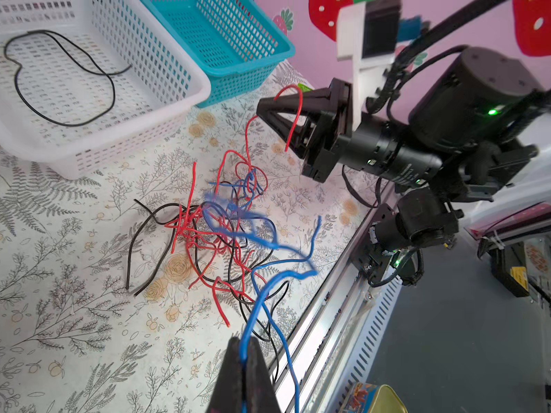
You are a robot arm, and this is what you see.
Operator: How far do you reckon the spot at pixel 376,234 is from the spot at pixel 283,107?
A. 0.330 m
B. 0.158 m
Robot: A
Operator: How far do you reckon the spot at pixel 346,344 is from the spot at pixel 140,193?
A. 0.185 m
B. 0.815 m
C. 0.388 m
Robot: C
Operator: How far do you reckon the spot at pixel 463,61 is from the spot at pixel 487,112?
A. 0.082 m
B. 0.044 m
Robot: B
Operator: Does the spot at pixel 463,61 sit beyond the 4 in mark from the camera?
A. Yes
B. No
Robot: A
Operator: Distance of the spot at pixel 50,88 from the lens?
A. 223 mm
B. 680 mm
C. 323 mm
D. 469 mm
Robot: C
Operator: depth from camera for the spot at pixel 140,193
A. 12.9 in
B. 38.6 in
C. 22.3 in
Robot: A
